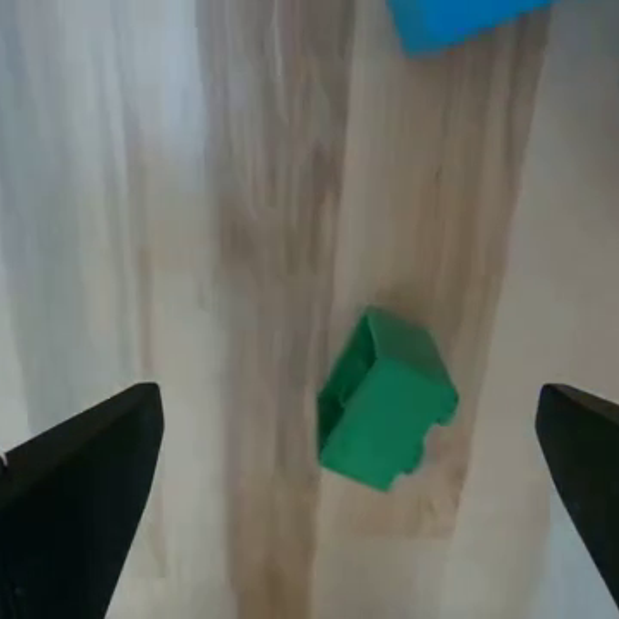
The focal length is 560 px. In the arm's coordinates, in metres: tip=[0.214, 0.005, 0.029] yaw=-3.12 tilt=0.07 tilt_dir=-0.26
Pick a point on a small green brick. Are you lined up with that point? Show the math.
Small green brick: at (389, 396)
Going straight down, the gripper lands at: (356, 382)
Offset right in the image ≈ 0.007 m
Offset up in the image ≈ -0.003 m
Image right, in the arm's axes = (cos(yaw), sin(yaw)) = (cos(-3.12), sin(-3.12)) = (-1.000, -0.022)
Image up, in the arm's axes = (-sin(yaw), cos(yaw)) = (0.022, -1.000)
Move = offset right × image right + offset up × image up = 0.007 × (-1.000, -0.022) + (-0.003) × (0.022, -1.000) = (-0.007, 0.003) m
New position = tip + move = (0.214, 0.005) + (-0.007, 0.003) = (0.207, 0.008) m
Length of the move = √((-0.007)² + 0.003²) = 0.008 m
Lined up (within 0.02 m)? 0.008 < 0.02, so yes
